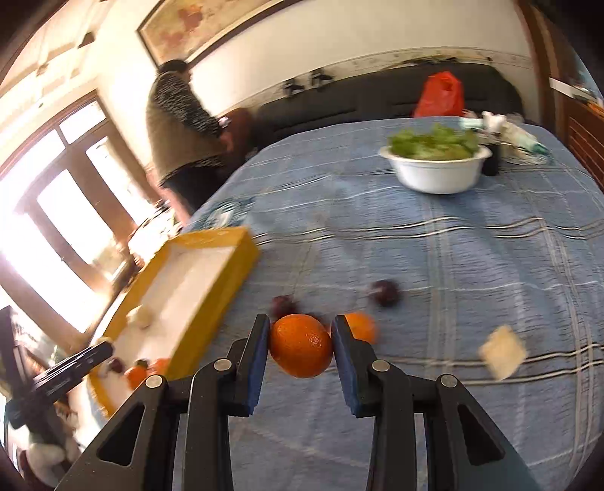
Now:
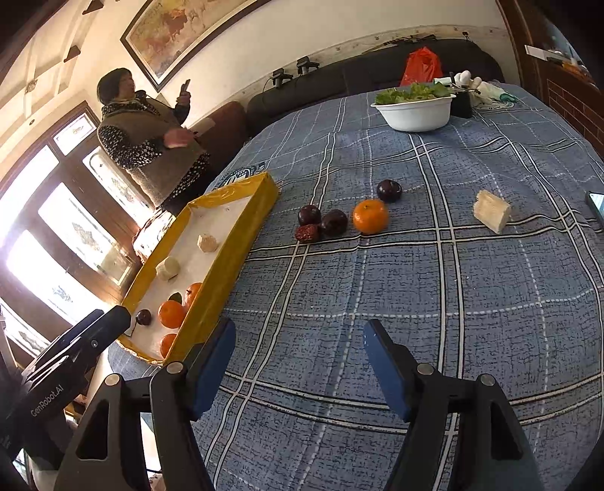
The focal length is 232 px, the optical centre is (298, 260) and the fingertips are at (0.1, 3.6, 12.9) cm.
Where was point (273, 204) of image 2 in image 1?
[250, 269]
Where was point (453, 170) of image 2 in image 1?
[470, 266]
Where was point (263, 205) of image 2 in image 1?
[236, 276]
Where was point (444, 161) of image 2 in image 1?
[461, 250]
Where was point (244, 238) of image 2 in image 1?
[212, 316]
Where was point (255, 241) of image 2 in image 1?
[225, 316]
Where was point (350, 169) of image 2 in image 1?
[344, 239]
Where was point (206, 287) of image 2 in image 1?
[171, 366]
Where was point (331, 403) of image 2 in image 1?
out of view
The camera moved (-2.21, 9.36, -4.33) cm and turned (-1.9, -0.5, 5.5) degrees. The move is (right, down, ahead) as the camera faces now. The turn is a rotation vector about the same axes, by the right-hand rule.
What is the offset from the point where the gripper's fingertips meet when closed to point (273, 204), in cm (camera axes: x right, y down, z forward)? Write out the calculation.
Match in image 1: (250, 269)
Lens distortion: small
With the camera's turn undone = (250, 269) rotated by (1.9, 0.5, -5.5) degrees = (253, 266)
Shift in y = 266 - 204 = 62 px
Pixels from centre = 266 - 260 = 6 px
Depth = (focal length * move down - pixels from centre * move ahead) / shift = (232 * 9.36 - 6 * (-4.33)) / 62 = (2171.52 - (-25.98)) / 62 = 2197.5 / 62 = 35.4 cm
Right of the camera: about -3.9 cm
Down from the camera: about -8.8 cm
Offset = (right, down, depth) - fingertips = (-3.9, -8.8, 35.4) - (0.1, 3.6, 12.9) = (-4.0, -12.4, 22.5) cm
Between the fingers? no
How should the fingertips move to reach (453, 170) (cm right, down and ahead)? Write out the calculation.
Match in image 1: (470, 266)
Lens distortion: too large to triangulate
Estimated depth: about 22.1 cm
Right of the camera: about 19.0 cm
Down from the camera: about -11.1 cm
Offset = (right, down, depth) - fingertips = (19.0, -11.1, 22.1) - (0.1, 3.6, 12.9) = (18.9, -14.7, 9.2) cm
Between the fingers? no
